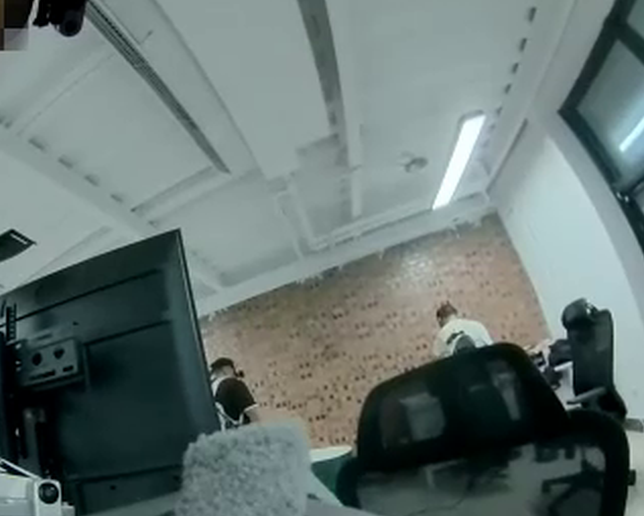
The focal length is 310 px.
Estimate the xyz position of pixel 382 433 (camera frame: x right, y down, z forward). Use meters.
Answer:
(0.128, 0.317, 0.519)

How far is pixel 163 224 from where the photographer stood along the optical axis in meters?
2.509

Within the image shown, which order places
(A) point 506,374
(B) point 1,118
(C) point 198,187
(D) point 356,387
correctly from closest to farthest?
1. (A) point 506,374
2. (B) point 1,118
3. (C) point 198,187
4. (D) point 356,387

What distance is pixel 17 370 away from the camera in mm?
442

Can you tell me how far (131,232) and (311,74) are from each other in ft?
5.684

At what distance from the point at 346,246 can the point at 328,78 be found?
2112mm

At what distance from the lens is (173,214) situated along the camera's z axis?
247.3 cm

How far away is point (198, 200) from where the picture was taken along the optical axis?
2468 millimetres

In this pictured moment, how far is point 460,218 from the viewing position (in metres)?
3.779

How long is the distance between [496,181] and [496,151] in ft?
1.513

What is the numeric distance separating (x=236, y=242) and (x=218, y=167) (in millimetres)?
1343

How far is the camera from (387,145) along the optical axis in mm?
2737

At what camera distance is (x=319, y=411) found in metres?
3.114

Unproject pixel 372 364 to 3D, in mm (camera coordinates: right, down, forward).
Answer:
(589, 1138, 3276)

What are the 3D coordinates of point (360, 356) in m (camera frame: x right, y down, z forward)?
(0.454, 1.063, 3.319)

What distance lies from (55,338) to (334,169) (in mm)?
2505

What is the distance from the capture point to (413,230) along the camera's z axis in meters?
3.774

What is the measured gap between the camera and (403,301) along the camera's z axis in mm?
3510

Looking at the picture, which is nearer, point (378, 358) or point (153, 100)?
point (153, 100)

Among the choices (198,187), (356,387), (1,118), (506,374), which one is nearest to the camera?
(506,374)

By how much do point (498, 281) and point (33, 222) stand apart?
456.9cm

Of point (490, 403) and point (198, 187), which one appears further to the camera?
point (198, 187)

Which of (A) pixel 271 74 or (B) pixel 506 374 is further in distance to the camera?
(A) pixel 271 74
